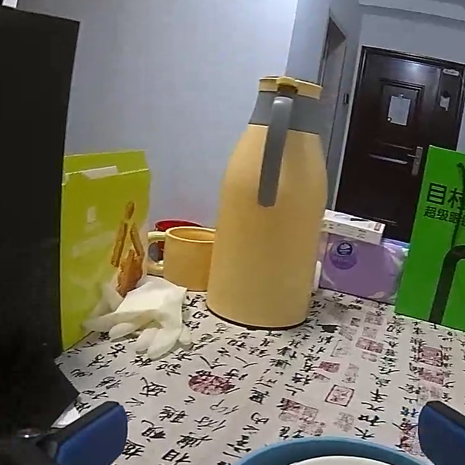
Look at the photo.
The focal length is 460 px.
### Would a rightward swipe starting at the yellow mug, as seen by the camera, head toward the tall yellow flask?
yes

### If I'm looking into the lens and want the yellow mug moved next to the tall yellow flask, do I move it to my right or left?
left

### If you stood in front of the camera looking at it, would the yellow-green box @ (x=99, y=253) be on your left?
no

### Measuring sideways from the yellow-green box @ (x=99, y=253), which edge of the frame, left or right, could a ruler reach in the shortest distance?
left

